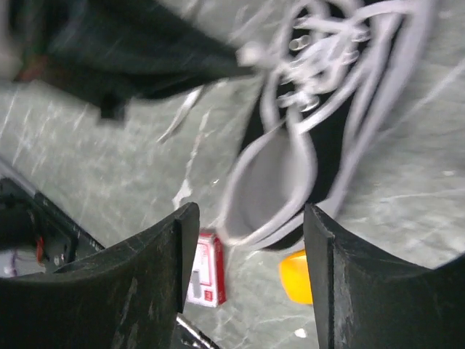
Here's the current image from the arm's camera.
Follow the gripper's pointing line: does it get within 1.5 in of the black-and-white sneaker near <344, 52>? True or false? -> false
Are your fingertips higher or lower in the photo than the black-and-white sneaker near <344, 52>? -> lower
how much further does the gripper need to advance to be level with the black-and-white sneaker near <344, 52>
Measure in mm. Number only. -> 105
